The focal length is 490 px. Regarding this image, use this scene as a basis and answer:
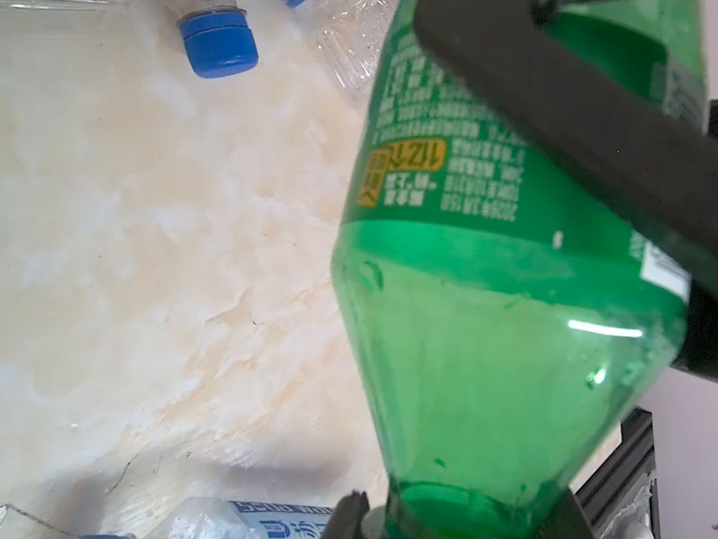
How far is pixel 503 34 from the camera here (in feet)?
0.19

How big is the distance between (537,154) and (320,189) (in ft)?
0.84

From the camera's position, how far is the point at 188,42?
23.3cm

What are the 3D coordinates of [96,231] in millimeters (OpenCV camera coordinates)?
(-115, -17, 248)

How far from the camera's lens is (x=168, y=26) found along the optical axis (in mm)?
257

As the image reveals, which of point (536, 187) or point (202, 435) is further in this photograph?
point (202, 435)

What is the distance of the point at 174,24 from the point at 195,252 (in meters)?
0.11

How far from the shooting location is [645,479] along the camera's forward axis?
590 millimetres

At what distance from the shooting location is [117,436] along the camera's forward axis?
0.848 ft

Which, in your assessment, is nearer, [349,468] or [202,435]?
[202,435]

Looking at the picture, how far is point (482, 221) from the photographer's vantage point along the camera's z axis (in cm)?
6.0

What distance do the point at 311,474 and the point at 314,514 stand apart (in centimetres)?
3.4

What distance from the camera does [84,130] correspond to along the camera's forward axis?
24.2 cm

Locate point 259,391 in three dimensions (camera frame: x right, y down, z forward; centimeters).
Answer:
(-5.2, 6.3, 29.6)

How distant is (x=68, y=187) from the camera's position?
0.788ft

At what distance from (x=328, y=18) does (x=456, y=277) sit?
0.771 ft

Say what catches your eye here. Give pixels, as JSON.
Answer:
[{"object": "green bottle", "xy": [502, 293]}]

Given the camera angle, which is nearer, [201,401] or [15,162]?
[15,162]
